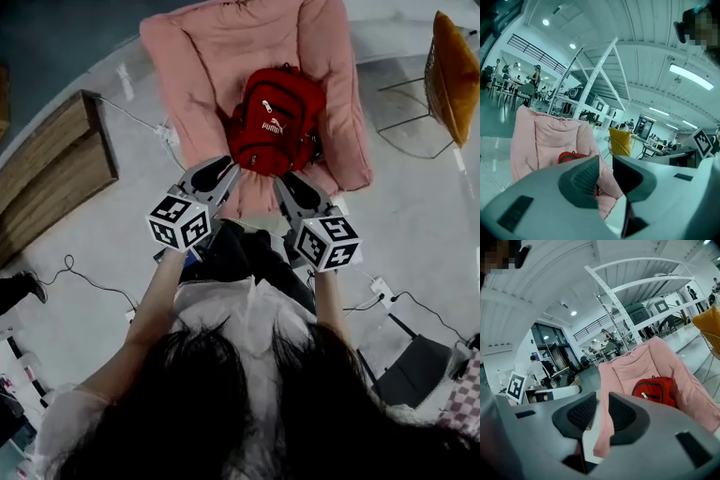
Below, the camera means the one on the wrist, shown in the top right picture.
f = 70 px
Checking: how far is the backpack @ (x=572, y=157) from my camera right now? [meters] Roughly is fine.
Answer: 0.4 meters
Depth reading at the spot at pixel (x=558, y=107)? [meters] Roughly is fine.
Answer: 2.6 meters
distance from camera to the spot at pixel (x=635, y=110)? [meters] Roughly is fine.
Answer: 3.9 meters
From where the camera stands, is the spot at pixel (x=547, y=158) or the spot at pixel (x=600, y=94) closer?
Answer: the spot at pixel (x=547, y=158)
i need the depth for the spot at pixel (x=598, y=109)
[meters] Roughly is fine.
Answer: 1.2 meters
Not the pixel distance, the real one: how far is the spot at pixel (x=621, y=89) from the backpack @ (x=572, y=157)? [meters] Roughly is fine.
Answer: 1.8 meters
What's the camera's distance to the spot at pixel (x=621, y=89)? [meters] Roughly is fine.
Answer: 1.7 meters
